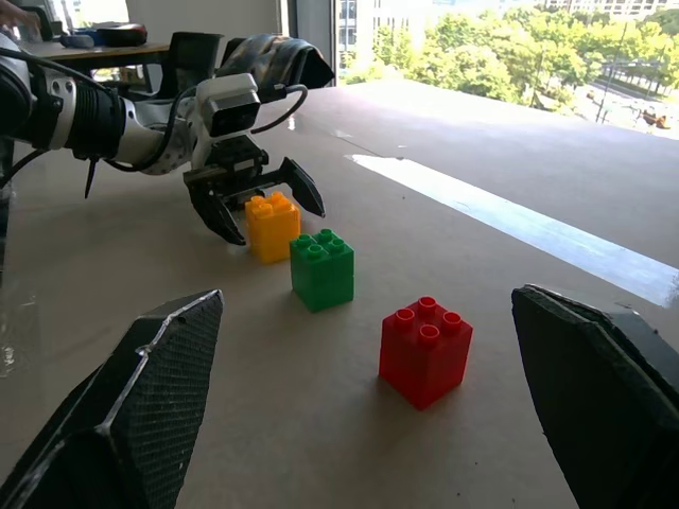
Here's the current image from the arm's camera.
Input: What distance separates the spot at pixel x=410, y=451 from the camera, in centimeters? Format: JSON
Output: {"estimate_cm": 18.5}
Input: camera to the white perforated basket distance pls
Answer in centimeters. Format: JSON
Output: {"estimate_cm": null}
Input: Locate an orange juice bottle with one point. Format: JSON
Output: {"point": null}
Input: distance camera the spot at pixel x=290, y=443
Answer in centimeters. Format: JSON
Output: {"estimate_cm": 19.0}
Input: Give the pixel coordinates of a draped garment. Format: JSON
Output: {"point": [271, 54]}
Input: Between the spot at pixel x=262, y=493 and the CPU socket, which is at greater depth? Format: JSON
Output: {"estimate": null}
